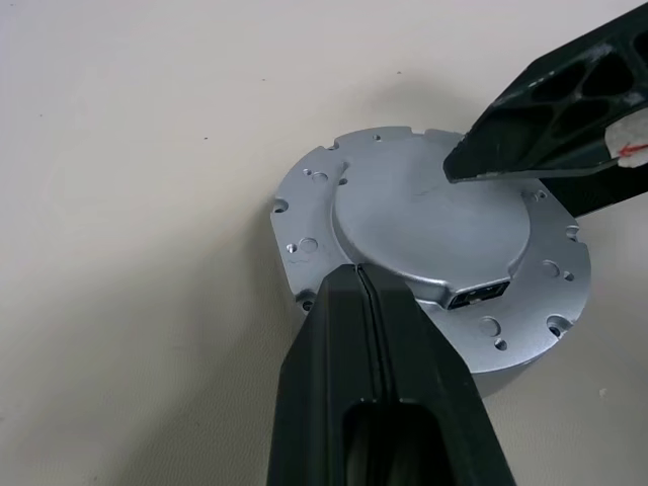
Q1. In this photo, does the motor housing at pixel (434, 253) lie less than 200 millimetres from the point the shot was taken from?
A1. Yep.

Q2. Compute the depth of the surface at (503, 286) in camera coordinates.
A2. From the look of it, the surface at (503, 286) is 102 millimetres from the camera.

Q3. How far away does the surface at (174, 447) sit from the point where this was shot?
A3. Measured from the camera, the surface at (174, 447) is 104 millimetres away.

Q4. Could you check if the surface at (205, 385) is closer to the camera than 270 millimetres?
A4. Yep.

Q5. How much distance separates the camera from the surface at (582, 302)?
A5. Relative to the camera, the surface at (582, 302) sits at a depth of 103 millimetres.

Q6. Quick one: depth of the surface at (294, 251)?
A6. The surface at (294, 251) sits 113 millimetres from the camera.

